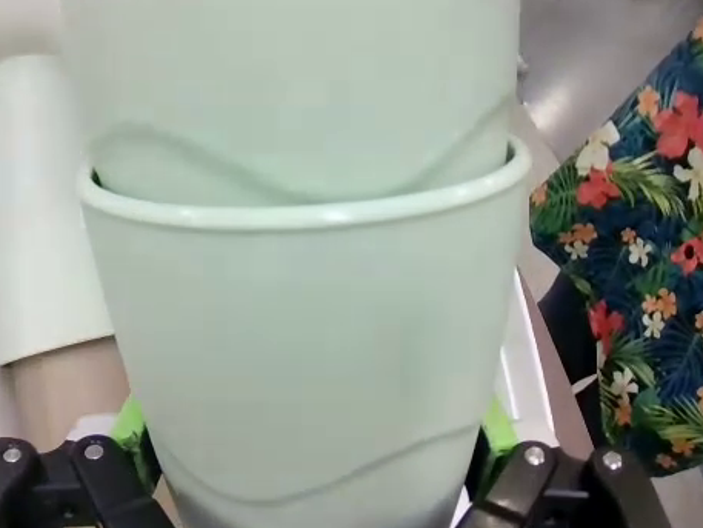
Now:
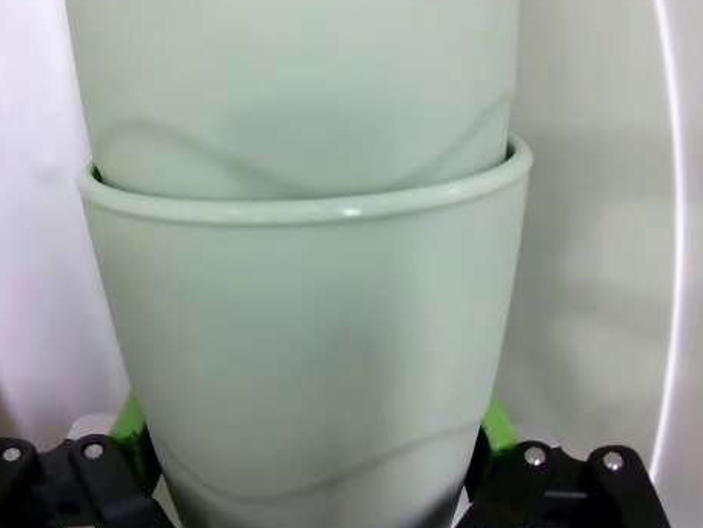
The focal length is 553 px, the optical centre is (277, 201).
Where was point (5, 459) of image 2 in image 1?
on the gripper
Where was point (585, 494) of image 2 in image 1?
on the gripper
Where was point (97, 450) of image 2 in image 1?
on the gripper
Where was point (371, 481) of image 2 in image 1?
moved
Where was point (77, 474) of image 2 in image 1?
on the gripper
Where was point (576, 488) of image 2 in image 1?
on the gripper
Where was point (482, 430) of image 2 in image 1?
on the gripper
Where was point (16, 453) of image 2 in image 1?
on the gripper
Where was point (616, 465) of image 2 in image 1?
on the gripper
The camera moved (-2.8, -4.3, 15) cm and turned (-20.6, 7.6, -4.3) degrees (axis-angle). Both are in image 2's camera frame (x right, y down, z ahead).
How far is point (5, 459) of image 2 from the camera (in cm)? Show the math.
Same point in image 1: it moves with the camera, so can't triangulate
Depth by eye ≈ 8.7 cm
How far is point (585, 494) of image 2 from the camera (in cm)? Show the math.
Same point in image 1: it moves with the camera, so can't triangulate
Depth by eye ≈ 8.1 cm
